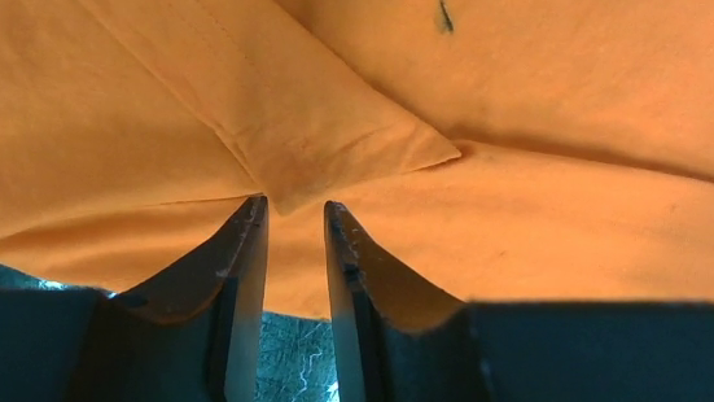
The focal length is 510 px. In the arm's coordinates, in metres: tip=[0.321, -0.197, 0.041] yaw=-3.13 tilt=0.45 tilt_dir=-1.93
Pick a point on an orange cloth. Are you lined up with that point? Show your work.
Orange cloth: at (446, 33)
Going straight down, the gripper lands at: (288, 186)
Offset right in the picture ≈ 0.053 m
Offset up in the picture ≈ 0.045 m
Picture right, in the arm's axes = (cos(yaw), sin(yaw)) = (cos(-3.13), sin(-3.13)) = (-1.000, -0.012)
Picture up, in the arm's axes = (-sin(yaw), cos(yaw)) = (0.012, -1.000)
Move = offset right × picture right + offset up × picture up = 0.053 × (-1.000, -0.012) + 0.045 × (0.012, -1.000) = (-0.052, -0.046) m
Target = tip + move = (0.321, -0.197) + (-0.052, -0.046) = (0.269, -0.243) m
Distance to move = √((-0.052)² + (-0.046)²) = 0.069 m
Lined up (within 0.02 m)? 0.069 ≥ 0.02, so no
